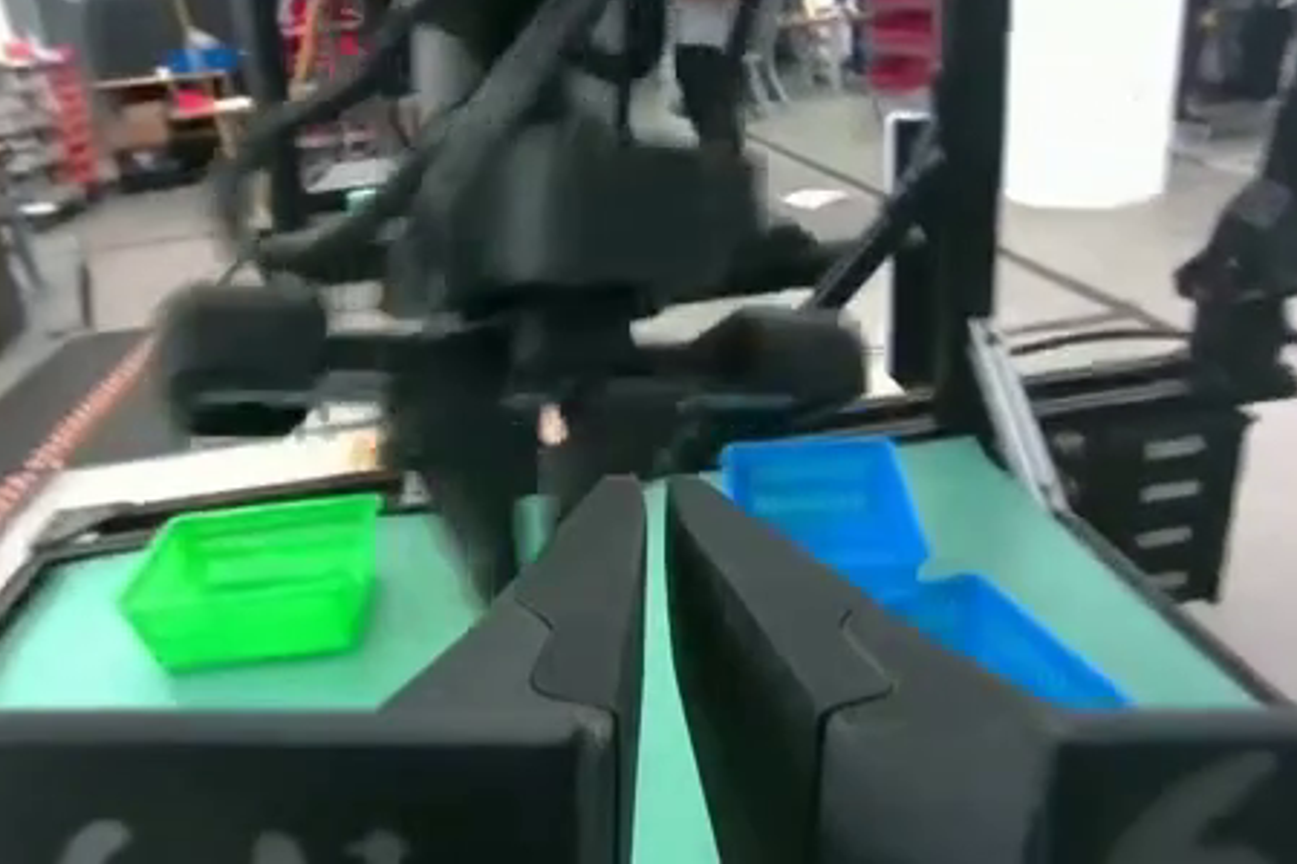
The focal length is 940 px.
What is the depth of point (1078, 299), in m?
3.066
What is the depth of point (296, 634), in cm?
58.6
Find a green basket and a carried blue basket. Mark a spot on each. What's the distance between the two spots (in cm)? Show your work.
Green basket: at (235, 605), depth ~ 58.0 cm
Carried blue basket: at (821, 486), depth ~ 66.6 cm
Difference across the image ~ 39.2 cm
Depth difference = 66.6 - 58.0 = 8.6 cm
Distance = sqrt(difference across the image**2 + depth difference**2) = sqrt(39.2**2 + 8.6**2) = 40.1 cm
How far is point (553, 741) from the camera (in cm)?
3.5
